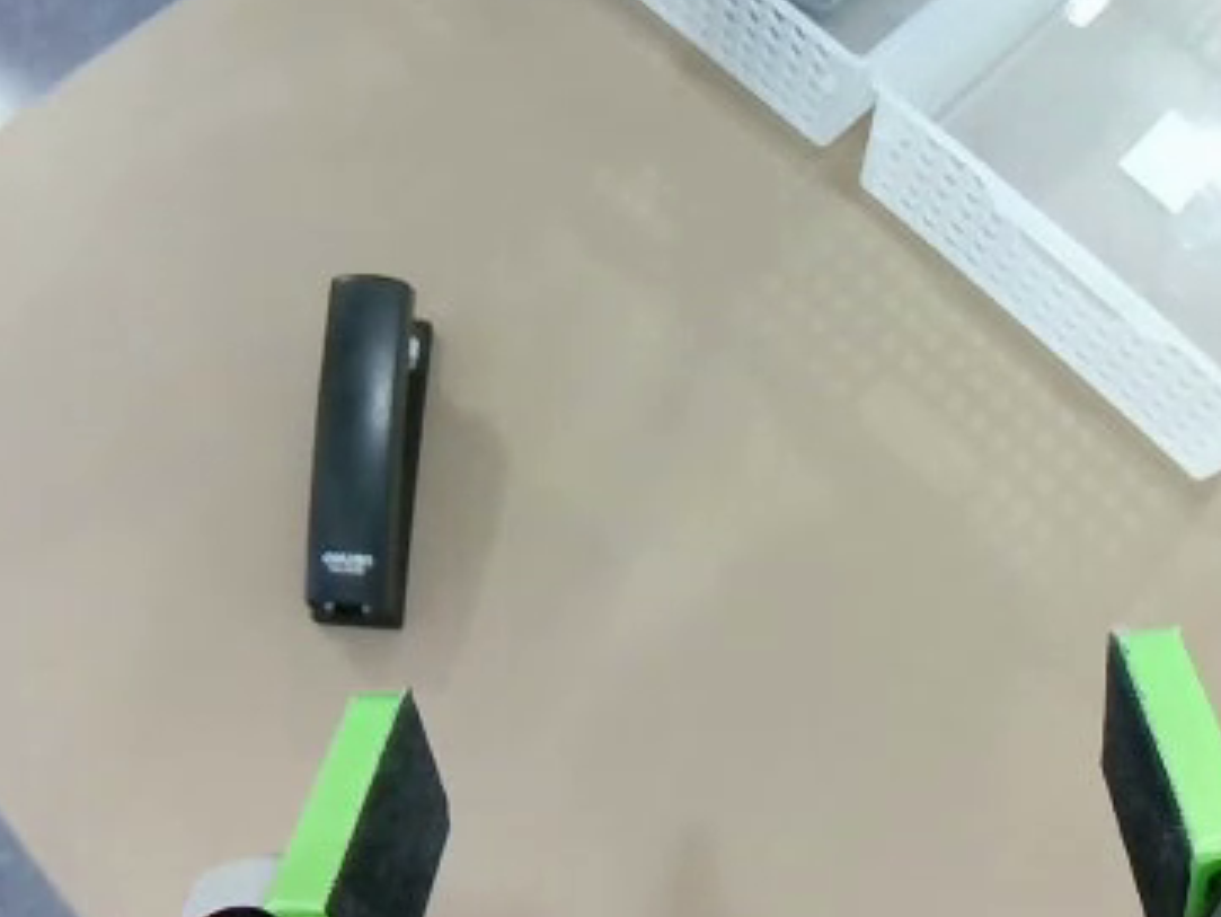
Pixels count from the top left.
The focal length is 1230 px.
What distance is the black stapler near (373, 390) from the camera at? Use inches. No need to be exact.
~16 in
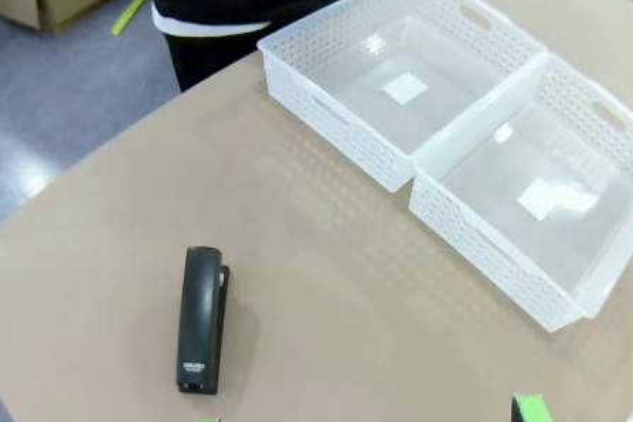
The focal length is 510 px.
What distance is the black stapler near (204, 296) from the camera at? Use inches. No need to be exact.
~16 in
